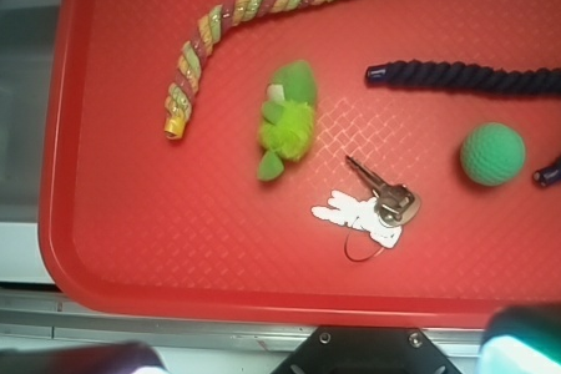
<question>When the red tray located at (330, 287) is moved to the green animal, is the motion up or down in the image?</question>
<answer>Up</answer>
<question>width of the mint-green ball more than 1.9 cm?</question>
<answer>Yes</answer>
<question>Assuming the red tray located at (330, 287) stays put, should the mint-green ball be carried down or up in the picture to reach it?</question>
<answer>Down</answer>
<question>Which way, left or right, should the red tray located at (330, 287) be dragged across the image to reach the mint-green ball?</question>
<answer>Right</answer>
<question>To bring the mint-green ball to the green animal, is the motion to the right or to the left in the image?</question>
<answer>Left</answer>
